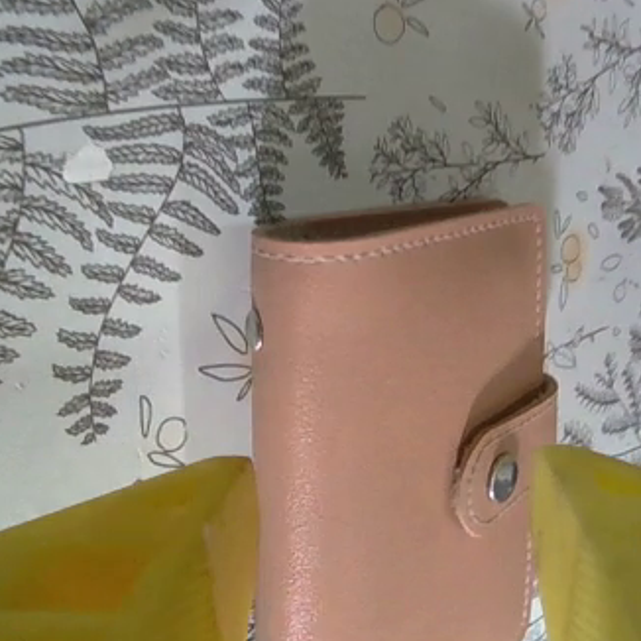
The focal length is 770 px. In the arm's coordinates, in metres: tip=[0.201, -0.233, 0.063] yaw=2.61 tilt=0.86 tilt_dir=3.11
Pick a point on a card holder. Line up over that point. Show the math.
Card holder: at (386, 423)
Going straight down, the gripper lands at: (182, 398)
Error right in the image ≈ 0.026 m
Error up in the image ≈ -0.005 m
Image right, in the arm's axes = (cos(yaw), sin(yaw)) = (cos(2.61), sin(2.61)) = (-0.862, 0.507)
Image up, in the arm's axes = (-sin(yaw), cos(yaw)) = (-0.507, -0.862)
Move = error right × image right + error up × image up = 0.026 × (-0.862, 0.507) + (-0.005) × (-0.507, -0.862) = (-0.020, 0.017) m
Target = tip + move = (0.201, -0.233) + (-0.020, 0.017) = (0.181, -0.216) m
Length of the move = √((-0.020)² + 0.017²) = 0.026 m
Already lined up (within 0.02 m)? 0.026 ≥ 0.02, so no
